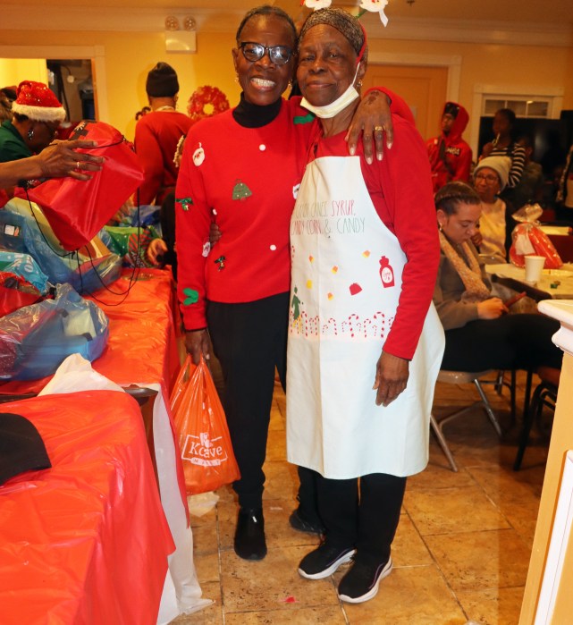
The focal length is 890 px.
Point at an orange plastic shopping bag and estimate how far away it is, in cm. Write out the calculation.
Location: (201, 431)
Edge pixels: (189, 356), (212, 490)
Apparent size = √((212 - 189)² + (490 - 356)²) = 136 px
Physical size ≈ 41.1 cm
Distance from the camera = focal length × physical size / apparent size = 890 × 41.1 / 136 = 269.0 cm
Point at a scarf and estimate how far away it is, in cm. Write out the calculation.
Location: (466, 271)
Edge pixels: (441, 232), (483, 300)
Apparent size = √((483 - 441)² + (300 - 232)²) = 80 px
Physical size ≈ 30.4 cm
Distance from the camera = focal length × physical size / apparent size = 890 × 30.4 / 80 = 338.2 cm
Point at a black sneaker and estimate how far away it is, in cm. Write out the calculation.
Location: (324, 561)
Edge pixels: (299, 571), (353, 548)
Apparent size = √((353 - 299)² + (571 - 548)²) = 59 px
Physical size ≈ 18.0 cm
Distance from the camera = focal length × physical size / apparent size = 890 × 18.0 / 59 = 271.5 cm
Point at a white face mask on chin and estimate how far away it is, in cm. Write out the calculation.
Location: (336, 103)
Edge pixels: (314, 113), (356, 90)
Apparent size = √((356 - 314)² + (113 - 90)²) = 48 px
Physical size ≈ 12.5 cm
Distance from the camera = focal length × physical size / apparent size = 890 × 12.5 / 48 = 231.8 cm
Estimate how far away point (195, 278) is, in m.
2.625
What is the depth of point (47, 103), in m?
3.223
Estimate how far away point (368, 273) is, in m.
2.337
